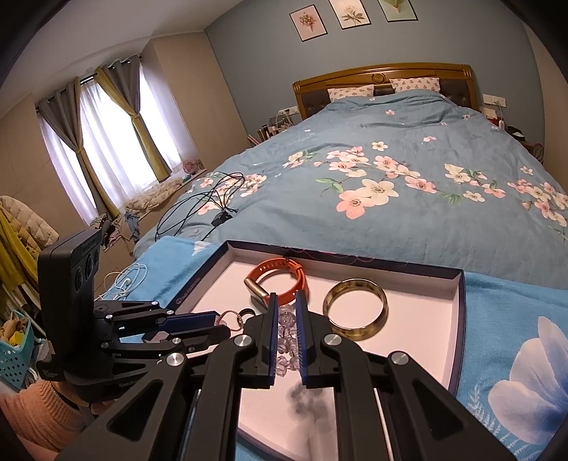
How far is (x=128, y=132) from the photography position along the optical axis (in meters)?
1.737

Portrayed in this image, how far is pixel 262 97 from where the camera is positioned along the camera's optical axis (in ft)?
7.137

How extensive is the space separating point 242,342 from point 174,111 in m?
2.681

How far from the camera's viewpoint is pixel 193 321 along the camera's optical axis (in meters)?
0.179

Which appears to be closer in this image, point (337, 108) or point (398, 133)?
point (398, 133)

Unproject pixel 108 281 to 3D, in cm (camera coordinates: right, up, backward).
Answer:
(-164.4, -33.4, -150.9)

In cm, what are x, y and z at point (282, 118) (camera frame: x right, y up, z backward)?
(-3.3, 147.8, -222.8)

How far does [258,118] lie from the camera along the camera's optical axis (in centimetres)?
242.2

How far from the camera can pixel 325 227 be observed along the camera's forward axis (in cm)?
41.7

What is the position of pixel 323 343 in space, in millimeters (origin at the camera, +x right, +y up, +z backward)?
(14, -37, -75)

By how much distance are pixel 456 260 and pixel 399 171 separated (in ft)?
1.168

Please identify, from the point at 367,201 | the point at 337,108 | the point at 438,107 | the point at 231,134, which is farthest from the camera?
the point at 231,134

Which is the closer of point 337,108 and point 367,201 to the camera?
point 367,201

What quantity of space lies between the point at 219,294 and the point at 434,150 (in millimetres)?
839

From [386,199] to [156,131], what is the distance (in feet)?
8.708

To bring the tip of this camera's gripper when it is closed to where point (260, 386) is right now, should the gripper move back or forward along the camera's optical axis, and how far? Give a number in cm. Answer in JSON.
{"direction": "back", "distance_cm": 6.5}

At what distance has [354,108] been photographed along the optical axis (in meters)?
1.396

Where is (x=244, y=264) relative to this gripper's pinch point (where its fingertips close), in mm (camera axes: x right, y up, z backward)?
(-59, 11, -175)

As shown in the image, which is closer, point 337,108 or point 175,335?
point 175,335

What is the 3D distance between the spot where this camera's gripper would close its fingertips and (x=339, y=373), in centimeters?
7.0

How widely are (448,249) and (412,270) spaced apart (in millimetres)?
182

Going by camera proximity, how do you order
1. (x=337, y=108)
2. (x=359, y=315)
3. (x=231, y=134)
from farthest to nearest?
(x=231, y=134)
(x=337, y=108)
(x=359, y=315)

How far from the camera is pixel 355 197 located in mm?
437

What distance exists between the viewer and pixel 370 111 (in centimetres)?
123.5

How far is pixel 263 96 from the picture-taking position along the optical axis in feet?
7.051

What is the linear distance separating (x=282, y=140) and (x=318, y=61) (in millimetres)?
1289

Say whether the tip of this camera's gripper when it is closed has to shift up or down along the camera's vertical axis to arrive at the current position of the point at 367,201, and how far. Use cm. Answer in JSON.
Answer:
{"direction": "up", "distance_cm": 12.7}
